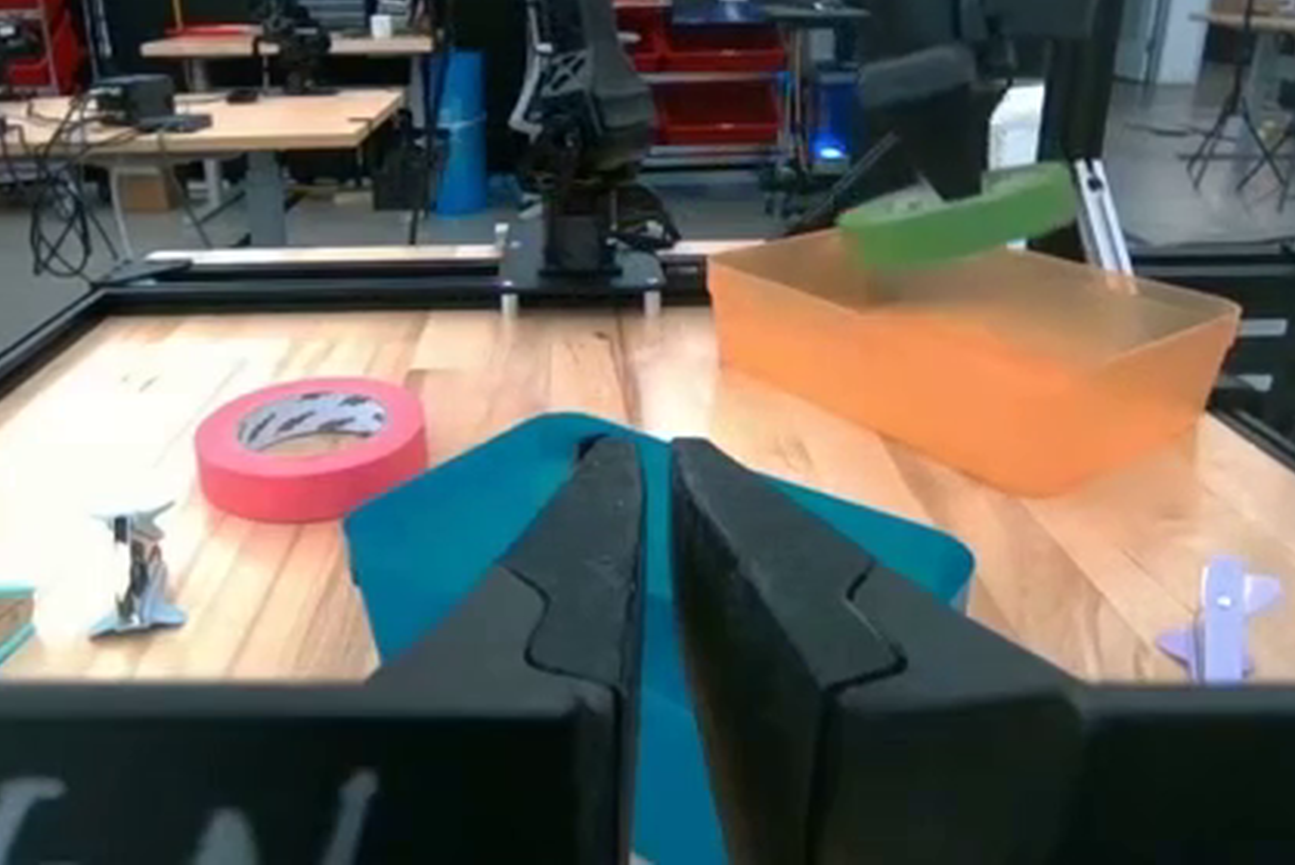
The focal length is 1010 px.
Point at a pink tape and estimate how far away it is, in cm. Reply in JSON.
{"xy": [267, 488], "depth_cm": 47.0}
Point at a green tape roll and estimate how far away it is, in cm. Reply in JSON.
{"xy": [909, 227], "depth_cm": 57.4}
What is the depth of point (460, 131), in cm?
392.7
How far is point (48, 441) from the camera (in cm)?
56.2
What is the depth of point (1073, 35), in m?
0.530
